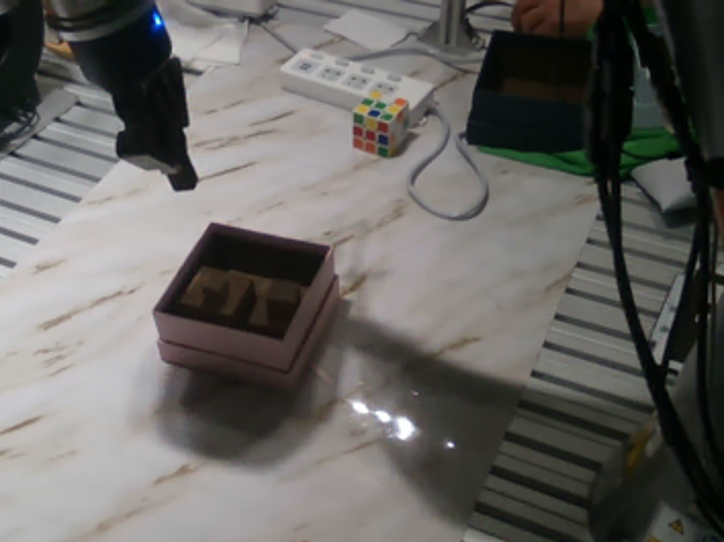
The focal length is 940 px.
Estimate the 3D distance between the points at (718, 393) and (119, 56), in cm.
51.2
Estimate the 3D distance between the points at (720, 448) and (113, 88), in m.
0.532
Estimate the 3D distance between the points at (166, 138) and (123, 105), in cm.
5.3
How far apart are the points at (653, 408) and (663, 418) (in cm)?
1.5
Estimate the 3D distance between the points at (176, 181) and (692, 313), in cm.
44.2
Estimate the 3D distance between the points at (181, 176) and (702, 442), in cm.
47.8
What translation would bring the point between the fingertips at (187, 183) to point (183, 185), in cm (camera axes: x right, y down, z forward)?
-0.1, 0.6, -2.2
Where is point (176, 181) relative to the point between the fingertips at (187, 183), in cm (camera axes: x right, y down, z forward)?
-0.6, 0.3, -2.4
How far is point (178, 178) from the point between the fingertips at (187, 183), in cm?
2.7
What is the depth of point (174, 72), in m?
0.817
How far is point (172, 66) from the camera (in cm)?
81.8
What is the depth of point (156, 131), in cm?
79.4
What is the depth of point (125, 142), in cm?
75.0
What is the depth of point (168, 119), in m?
0.786
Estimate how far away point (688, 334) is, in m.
0.711
